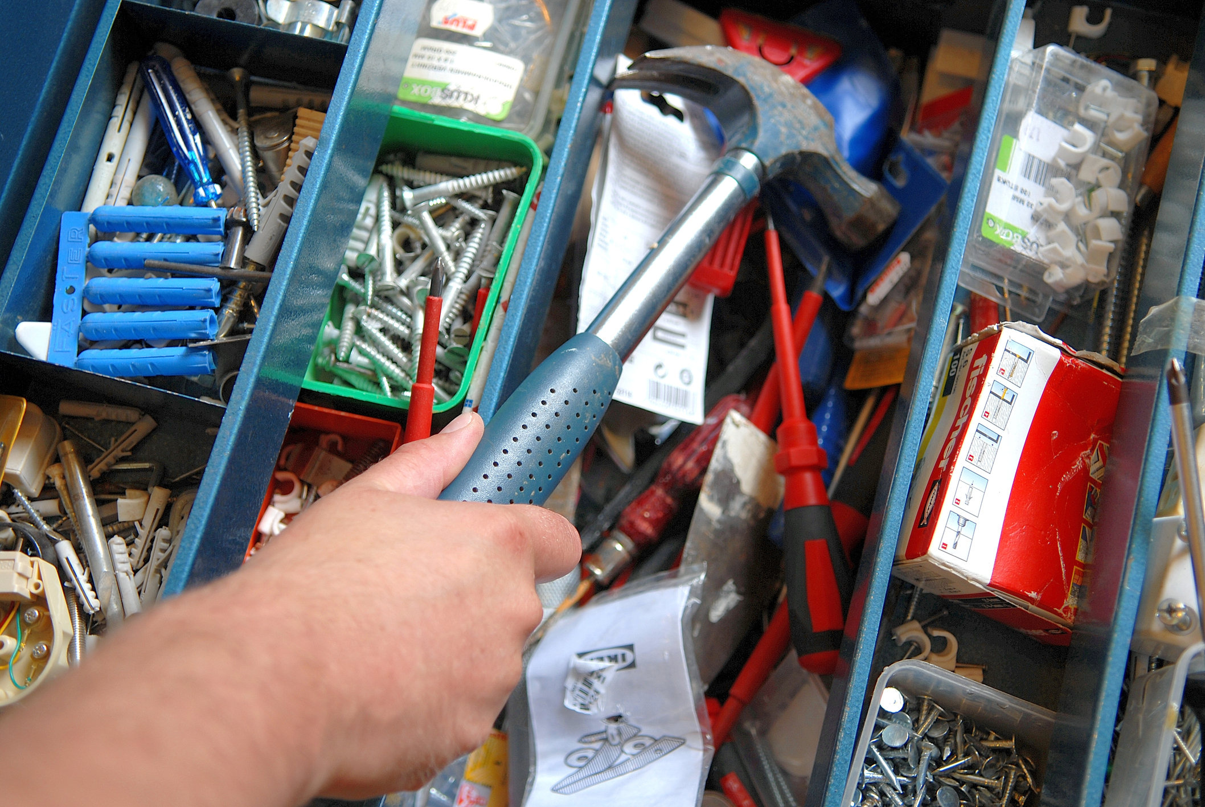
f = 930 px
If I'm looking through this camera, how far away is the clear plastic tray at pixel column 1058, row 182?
398 mm
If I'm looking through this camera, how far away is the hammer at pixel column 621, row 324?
373 mm
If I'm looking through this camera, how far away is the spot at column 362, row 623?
242 mm
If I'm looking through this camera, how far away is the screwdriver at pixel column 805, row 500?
395 mm
